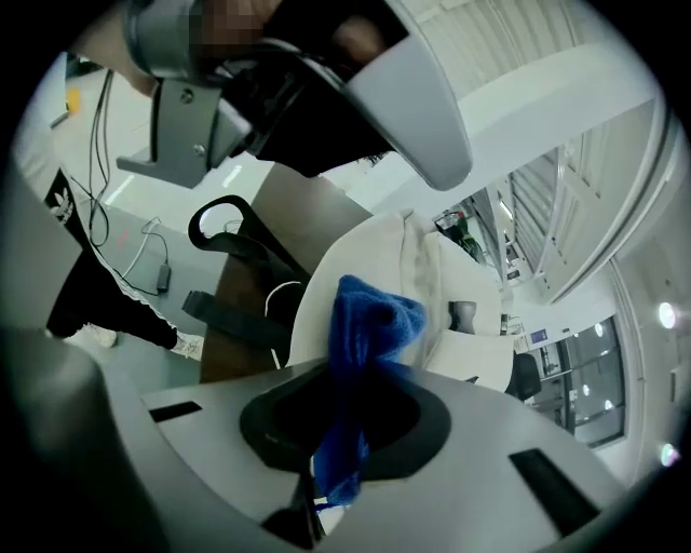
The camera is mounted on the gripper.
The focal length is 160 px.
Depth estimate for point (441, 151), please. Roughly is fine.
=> Maybe 2 in.
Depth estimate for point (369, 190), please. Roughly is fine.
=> Maybe 23 in.
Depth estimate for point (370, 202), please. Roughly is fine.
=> Maybe 22 in.
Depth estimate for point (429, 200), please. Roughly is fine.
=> Maybe 20 in.
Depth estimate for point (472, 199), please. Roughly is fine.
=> Maybe 44 in.
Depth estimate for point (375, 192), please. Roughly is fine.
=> Maybe 22 in.
